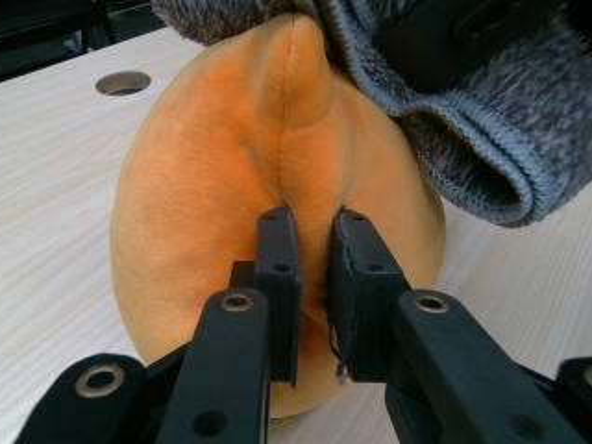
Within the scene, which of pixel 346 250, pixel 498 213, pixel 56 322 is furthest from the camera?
pixel 56 322

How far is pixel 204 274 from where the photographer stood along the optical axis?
9.9 cm

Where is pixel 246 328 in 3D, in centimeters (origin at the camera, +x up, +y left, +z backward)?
(-1.7, 0.8, -6.4)

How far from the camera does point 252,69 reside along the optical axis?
0.095 meters

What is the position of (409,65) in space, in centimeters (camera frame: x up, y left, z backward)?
(4.3, -3.1, -11.1)

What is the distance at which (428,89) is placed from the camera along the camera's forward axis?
0.114 meters

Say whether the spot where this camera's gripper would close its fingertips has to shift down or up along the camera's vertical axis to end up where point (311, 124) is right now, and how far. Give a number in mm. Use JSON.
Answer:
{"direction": "up", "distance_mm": 30}

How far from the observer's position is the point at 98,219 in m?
0.240

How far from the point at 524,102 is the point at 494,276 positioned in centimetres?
14.7

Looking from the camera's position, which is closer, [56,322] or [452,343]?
[452,343]

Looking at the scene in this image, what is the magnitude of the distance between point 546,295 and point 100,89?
0.382m

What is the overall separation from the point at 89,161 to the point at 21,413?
0.175 meters

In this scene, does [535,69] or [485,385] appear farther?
[535,69]

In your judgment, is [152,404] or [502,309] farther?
[502,309]

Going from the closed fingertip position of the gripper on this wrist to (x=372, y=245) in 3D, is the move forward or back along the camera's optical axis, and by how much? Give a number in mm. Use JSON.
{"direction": "back", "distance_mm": 28}

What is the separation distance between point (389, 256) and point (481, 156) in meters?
0.046

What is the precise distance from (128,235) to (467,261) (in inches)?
7.55

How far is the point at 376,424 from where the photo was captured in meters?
0.167

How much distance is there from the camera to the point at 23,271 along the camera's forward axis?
20.9cm

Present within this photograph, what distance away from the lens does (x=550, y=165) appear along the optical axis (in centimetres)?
10.1

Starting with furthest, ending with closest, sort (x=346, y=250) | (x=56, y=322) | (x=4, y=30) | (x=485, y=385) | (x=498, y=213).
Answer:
(x=4, y=30) > (x=56, y=322) > (x=498, y=213) > (x=346, y=250) > (x=485, y=385)

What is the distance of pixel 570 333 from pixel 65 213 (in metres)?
0.288

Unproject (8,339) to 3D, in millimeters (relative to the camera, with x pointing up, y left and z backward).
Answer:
(-55, 136, -181)

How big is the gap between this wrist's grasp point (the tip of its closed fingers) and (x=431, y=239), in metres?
0.050

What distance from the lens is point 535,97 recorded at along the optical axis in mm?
103

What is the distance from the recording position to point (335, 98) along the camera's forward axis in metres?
0.110

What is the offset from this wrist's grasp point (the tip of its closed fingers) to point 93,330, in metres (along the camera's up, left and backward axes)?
(-0.045, 0.101, -0.074)
